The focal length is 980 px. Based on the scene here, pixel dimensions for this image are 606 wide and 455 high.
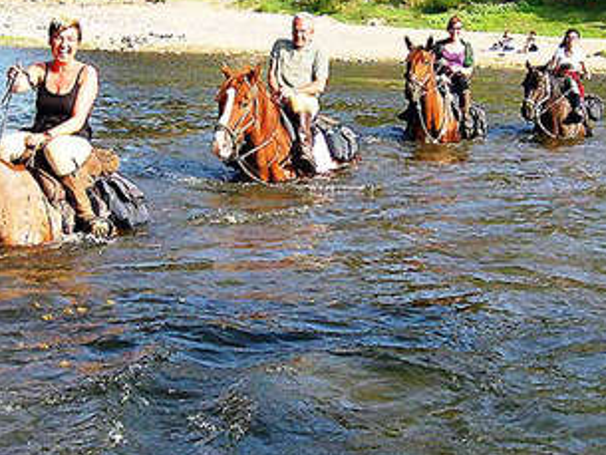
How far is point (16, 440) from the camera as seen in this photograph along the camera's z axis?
5.90m

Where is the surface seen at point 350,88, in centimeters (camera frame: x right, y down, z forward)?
(130, -379, 2672)

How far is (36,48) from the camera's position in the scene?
3889cm

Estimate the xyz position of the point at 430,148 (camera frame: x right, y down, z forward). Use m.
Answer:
(2.23, -1.39, 17.16)

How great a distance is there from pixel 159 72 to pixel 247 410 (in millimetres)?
24688

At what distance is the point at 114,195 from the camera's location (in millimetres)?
10841

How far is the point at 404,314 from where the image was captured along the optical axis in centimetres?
836

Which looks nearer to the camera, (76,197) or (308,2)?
(76,197)

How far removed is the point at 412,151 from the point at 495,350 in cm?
955

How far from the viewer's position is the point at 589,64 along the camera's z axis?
108ft

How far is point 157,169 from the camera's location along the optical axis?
15.0 metres

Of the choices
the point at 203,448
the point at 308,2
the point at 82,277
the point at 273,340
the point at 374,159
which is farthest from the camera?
the point at 308,2

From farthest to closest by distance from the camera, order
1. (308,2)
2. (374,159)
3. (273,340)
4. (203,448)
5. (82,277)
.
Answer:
(308,2), (374,159), (82,277), (273,340), (203,448)

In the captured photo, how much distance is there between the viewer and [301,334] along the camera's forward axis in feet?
25.7

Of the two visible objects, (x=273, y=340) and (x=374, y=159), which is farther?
(x=374, y=159)

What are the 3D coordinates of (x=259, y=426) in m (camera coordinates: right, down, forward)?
(-0.27, 1.23, 6.14)

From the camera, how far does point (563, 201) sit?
13.0 m

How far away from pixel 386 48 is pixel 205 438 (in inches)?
1290

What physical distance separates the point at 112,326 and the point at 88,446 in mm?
2187

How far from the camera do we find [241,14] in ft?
147

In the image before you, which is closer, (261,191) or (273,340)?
(273,340)

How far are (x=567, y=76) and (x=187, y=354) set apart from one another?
505 inches

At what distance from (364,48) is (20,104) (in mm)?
16627
